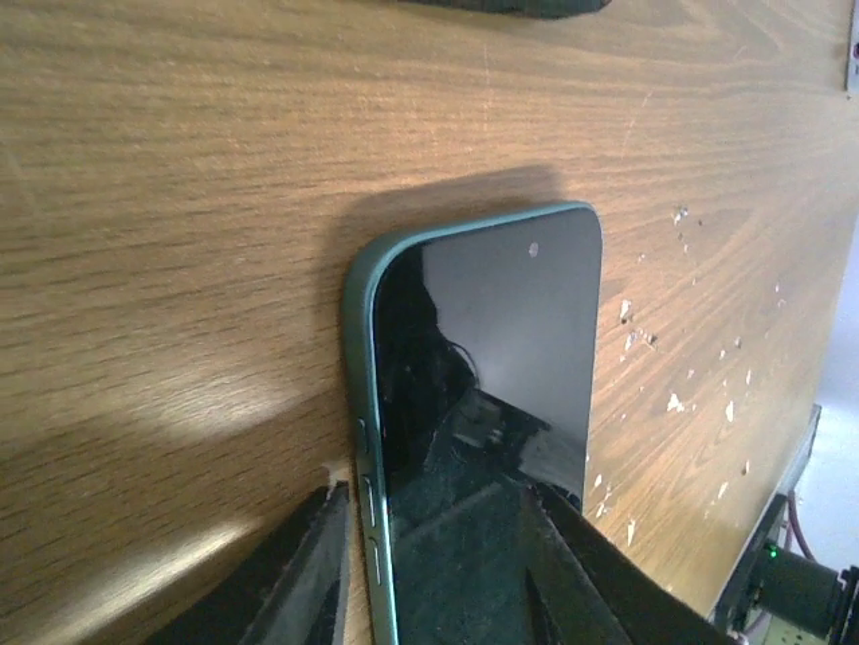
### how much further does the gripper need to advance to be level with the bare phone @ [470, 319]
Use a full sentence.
Measured along the approach axis, the fingertips are short of the bare phone @ [470, 319] by 0.020 metres.

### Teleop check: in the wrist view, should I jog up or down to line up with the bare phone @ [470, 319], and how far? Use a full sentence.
In the wrist view, the vertical jog that puts the tool tip in line with the bare phone @ [470, 319] is 0.030 metres up.

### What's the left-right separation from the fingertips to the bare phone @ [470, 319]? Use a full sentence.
The lateral offset of the bare phone @ [470, 319] from the gripper fingertips is 0.007 metres right.

